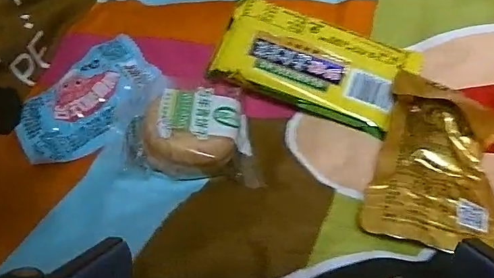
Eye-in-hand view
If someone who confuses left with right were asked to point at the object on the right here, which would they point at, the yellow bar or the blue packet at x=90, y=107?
the blue packet
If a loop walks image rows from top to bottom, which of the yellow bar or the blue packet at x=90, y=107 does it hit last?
the blue packet
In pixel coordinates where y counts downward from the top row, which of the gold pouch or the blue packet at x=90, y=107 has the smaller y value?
the blue packet
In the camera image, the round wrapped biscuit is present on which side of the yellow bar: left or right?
left
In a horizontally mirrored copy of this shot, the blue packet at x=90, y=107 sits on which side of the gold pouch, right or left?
right
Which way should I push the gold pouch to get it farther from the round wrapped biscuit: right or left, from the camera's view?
right
